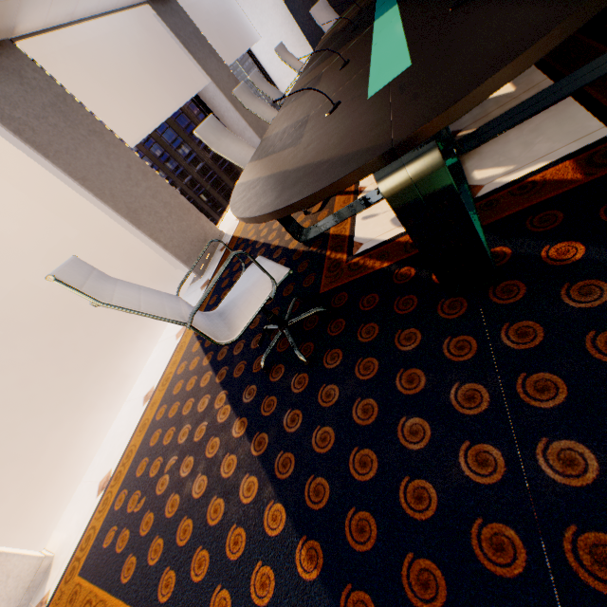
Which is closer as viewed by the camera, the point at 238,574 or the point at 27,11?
the point at 238,574

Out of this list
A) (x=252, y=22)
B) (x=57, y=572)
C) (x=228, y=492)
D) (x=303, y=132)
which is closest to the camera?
(x=228, y=492)

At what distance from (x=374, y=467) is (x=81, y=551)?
2315mm

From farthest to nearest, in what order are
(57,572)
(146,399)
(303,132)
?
(146,399) > (57,572) > (303,132)

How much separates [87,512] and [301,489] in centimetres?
217

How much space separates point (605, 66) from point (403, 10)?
4.05ft

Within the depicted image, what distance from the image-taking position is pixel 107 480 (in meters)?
2.47

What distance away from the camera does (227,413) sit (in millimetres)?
1935

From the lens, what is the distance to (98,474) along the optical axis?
265cm

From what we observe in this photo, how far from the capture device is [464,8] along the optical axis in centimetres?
122

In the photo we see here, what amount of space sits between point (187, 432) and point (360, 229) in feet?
6.19

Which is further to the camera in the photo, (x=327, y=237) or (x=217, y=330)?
(x=327, y=237)

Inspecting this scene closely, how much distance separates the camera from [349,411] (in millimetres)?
1352

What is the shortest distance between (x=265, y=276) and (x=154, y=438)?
5.51ft

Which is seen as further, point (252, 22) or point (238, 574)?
point (252, 22)

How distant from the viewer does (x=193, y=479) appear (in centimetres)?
177

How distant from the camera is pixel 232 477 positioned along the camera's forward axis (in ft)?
5.17

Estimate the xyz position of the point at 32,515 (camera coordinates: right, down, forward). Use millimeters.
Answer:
(-36635, 28680, 41062)

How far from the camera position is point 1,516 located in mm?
38969

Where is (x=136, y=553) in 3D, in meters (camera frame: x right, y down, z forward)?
(-0.95, 1.41, 1.71)

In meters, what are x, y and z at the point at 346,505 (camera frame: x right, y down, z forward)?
(0.16, 0.74, 1.12)

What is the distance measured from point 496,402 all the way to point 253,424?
1.21m

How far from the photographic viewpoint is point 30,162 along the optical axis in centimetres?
321
